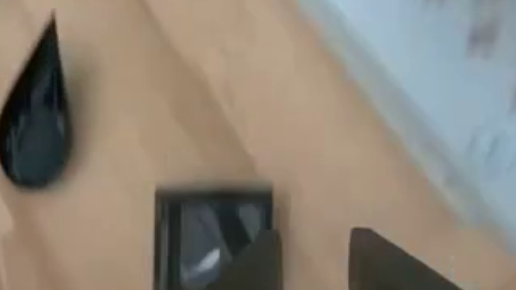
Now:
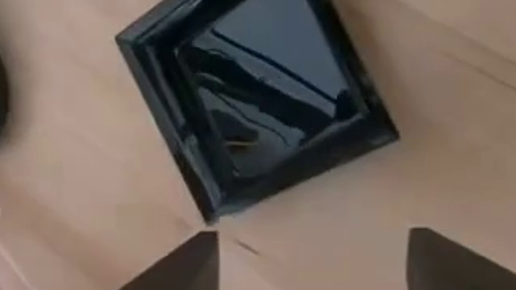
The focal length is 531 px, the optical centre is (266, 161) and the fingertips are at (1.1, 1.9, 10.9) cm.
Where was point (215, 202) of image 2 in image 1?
out of view
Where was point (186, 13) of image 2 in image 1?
[200, 193]
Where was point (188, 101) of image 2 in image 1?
[174, 234]
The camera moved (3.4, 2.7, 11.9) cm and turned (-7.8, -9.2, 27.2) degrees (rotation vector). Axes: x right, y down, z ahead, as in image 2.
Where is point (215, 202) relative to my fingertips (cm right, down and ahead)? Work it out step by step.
In image 1: out of view, so can't triangulate
Depth by eye ≈ 15.6 cm
Right of the camera = (x − centre x) × depth ÷ focal length = (215 − 266) × 15.6 ÷ 531 = -1.5 cm
Down from the camera = (y − centre y) × depth ÷ focal length = (202 − 161) × 15.6 ÷ 531 = 1.2 cm
From the fingertips = (right, down, depth) − fingertips = (-1.5, 1.2, 15.6) − (1.1, 1.9, 10.9) = (-2.6, -0.7, 4.7) cm
Is that point where the fingertips would close? no
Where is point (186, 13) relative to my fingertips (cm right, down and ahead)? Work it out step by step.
In image 1: (200, 193)
Lens distortion: small
Without the rotation = (200, 193) rotated by (7.8, 9.2, -27.2) degrees = (288, 130)
Parallax in y = 130 − 13 = 117 px
Pixels from centre = 130 − 161 = -31 px
Depth = (focal length × move down − pixels from centre × move ahead) ÷ parallax = (531 × 2.7 − (-31) × 11.9) ÷ 117 = (1433.7 − (-368.9)) ÷ 117 = 1802.6 ÷ 117 = 15.4 cm
Right of the camera = (x − centre x) × depth ÷ focal length = (186 − 266) × 15.4 ÷ 531 = -2.3 cm
Down from the camera = (y − centre y) × depth ÷ focal length = (13 − 161) × 15.4 ÷ 531 = -4.3 cm
From the fingertips = (right, down, depth) − fingertips = (-2.3, -4.3, 15.4) − (1.1, 1.9, 10.9) = (-3.4, -6.2, 4.5) cm
Is that point where the fingertips would close? no
